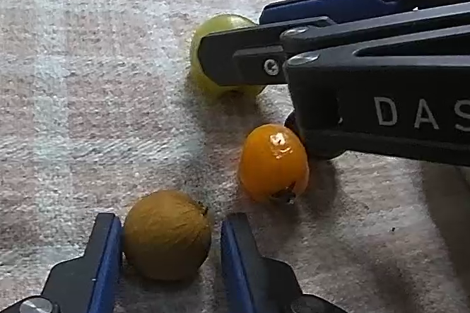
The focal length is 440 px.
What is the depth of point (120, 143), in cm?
14.9
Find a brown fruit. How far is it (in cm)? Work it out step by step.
Location: (167, 235)
Endpoints: (124, 236), (211, 236)
Size in pixels = 211 − 124 = 87 px
True size ≈ 2.3 cm
Distance = focal length × true size / size in pixels = 440 × 2.3 / 87 = 11.6 cm
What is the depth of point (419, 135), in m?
0.064
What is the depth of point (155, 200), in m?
0.116
